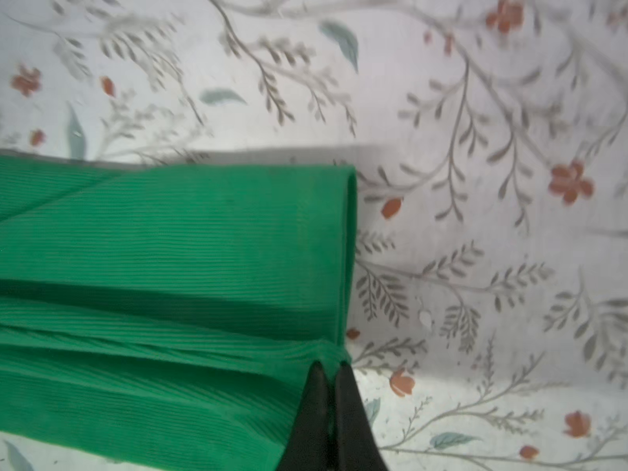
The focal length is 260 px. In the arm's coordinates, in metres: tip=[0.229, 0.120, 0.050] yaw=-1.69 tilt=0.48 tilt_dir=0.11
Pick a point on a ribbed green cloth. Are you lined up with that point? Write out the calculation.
Ribbed green cloth: pixel (155, 291)
Where the gripper would land: (338, 338)
Error right in the picture ≈ -0.084 m
Error up in the picture ≈ 0.023 m
Picture right, in the arm's axes = (cos(yaw), sin(yaw)) = (cos(-1.69), sin(-1.69)) = (-0.119, -0.993)
Picture up, in the arm's axes = (-sin(yaw), cos(yaw)) = (0.993, -0.119)
Move = error right × picture right + error up × picture up = -0.084 × (-0.119, -0.993) + 0.023 × (0.993, -0.119) = (0.033, 0.081) m
Goal = tip + move = (0.229, 0.120) + (0.033, 0.081) = (0.262, 0.201) m
Distance to move = √(0.033² + 0.081²) = 0.087 m
Lined up (within 0.02 m)? 0.087 ≥ 0.02, so no
